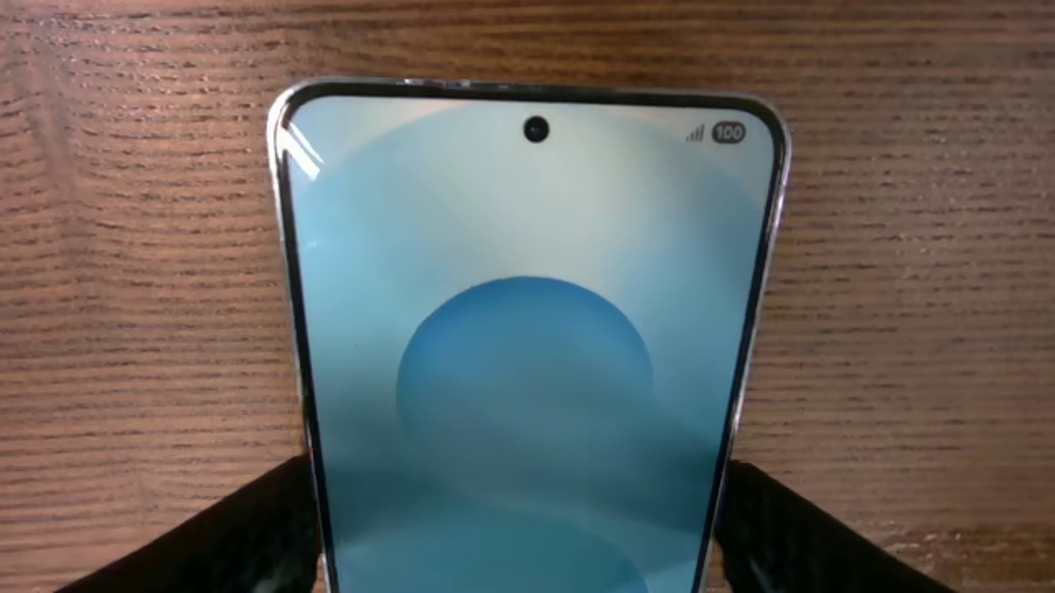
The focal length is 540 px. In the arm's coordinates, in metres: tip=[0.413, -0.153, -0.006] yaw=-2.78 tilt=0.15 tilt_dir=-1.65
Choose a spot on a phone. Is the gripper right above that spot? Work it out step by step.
Phone: pixel (529, 224)
Spot straight below the gripper: (523, 487)
Error right in the picture ≈ 0.000 m
Error up in the picture ≈ 0.048 m
Picture right, in the arm's axes = (cos(yaw), sin(yaw)) = (cos(-2.78), sin(-2.78)) = (-0.935, -0.354)
Picture up, in the arm's axes = (-sin(yaw), cos(yaw)) = (0.354, -0.935)
Move = error right · picture right + error up · picture up = 0.000 · (-0.935, -0.354) + 0.048 · (0.354, -0.935) = (0.017, -0.045) m
Goal = tip + move = (0.413, -0.153) + (0.017, -0.045) = (0.430, -0.198) m
Length of the move = √(0.017² + (-0.045)²) = 0.048 m
Lined up (within 0.02 m)? 0.048 ≥ 0.02, so no
